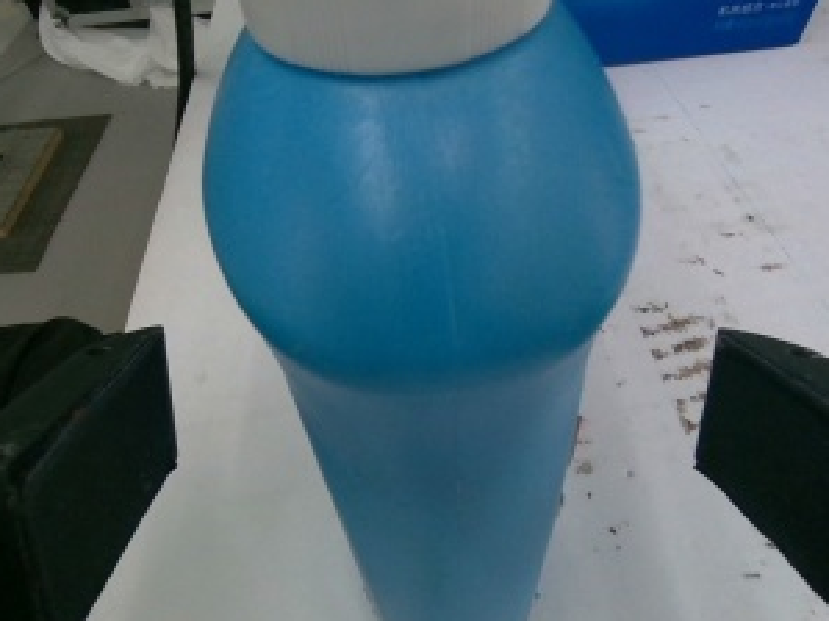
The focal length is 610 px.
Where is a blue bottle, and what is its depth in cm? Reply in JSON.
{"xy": [422, 203], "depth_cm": 5.5}
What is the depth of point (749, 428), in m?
0.085
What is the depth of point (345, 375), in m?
0.060
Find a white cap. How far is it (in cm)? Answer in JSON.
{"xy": [361, 31], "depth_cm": 5.2}
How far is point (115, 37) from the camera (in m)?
1.809
